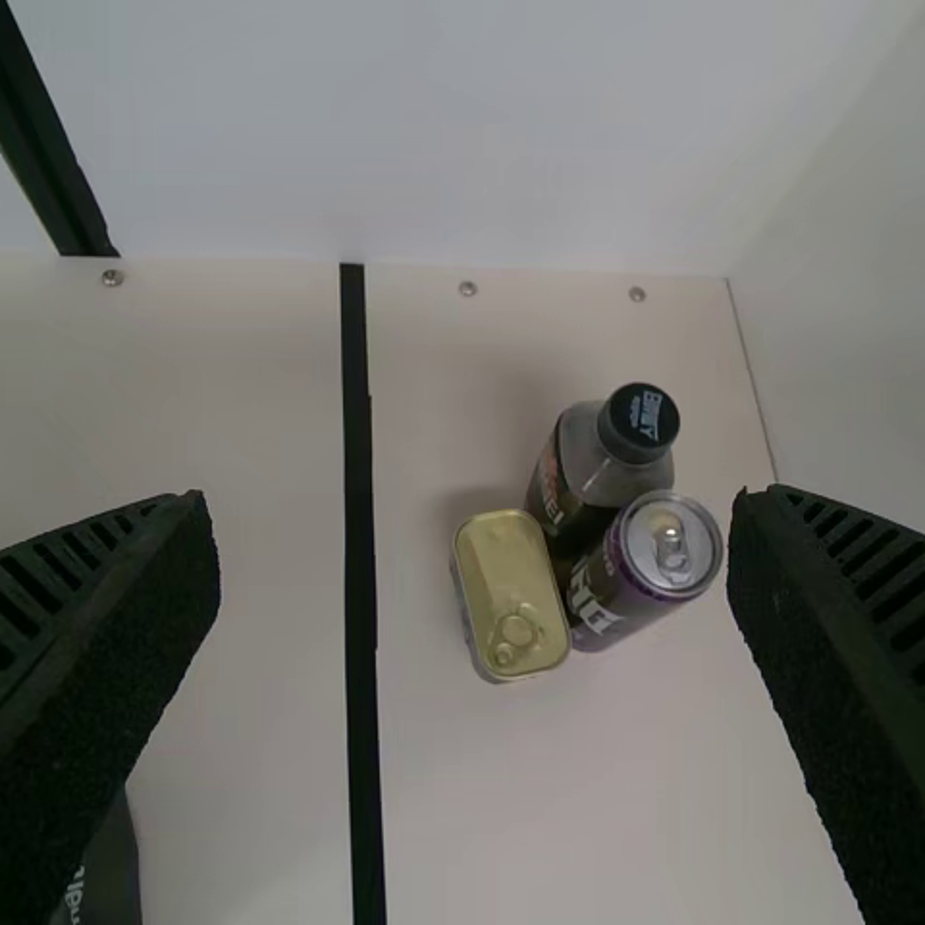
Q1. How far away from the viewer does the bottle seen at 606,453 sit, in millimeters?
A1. About 397 millimeters

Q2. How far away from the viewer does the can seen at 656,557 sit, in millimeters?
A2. About 372 millimeters

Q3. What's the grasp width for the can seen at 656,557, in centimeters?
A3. About 5.2 centimeters

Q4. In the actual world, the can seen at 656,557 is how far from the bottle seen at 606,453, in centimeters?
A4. About 6.1 centimeters

